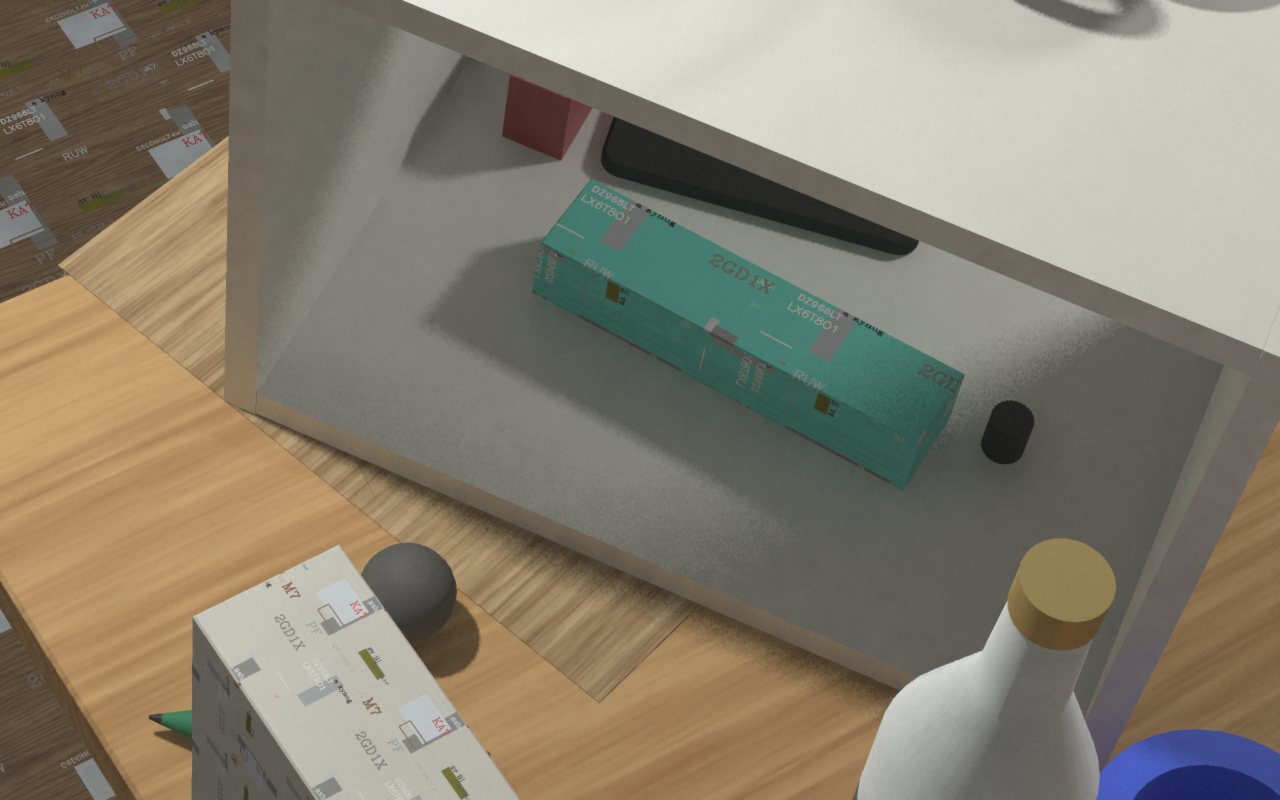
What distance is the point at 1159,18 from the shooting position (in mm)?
1108

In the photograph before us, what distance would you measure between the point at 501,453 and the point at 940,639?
0.648 ft

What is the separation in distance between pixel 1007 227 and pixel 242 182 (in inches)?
12.28

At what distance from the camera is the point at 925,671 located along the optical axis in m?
1.255

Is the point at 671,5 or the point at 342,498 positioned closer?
the point at 671,5

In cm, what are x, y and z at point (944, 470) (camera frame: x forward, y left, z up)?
(131.4, -12.9, -3.0)

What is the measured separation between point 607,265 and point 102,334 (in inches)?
8.57

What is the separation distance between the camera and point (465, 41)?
1.072 m

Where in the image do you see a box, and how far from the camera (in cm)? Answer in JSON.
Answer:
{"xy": [746, 333], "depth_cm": 129.8}

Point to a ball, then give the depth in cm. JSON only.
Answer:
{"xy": [413, 588], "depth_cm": 122.3}

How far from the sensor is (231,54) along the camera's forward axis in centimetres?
113.0

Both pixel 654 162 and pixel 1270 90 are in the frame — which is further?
pixel 654 162

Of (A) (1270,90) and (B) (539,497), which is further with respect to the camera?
(B) (539,497)

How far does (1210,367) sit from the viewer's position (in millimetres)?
1363

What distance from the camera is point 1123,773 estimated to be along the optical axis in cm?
120.1

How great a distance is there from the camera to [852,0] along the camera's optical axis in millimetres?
1095

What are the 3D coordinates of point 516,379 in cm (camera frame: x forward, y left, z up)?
(131.4, 5.2, 0.9)

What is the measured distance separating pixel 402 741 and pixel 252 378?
314 mm

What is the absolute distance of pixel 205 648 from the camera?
102.9 centimetres
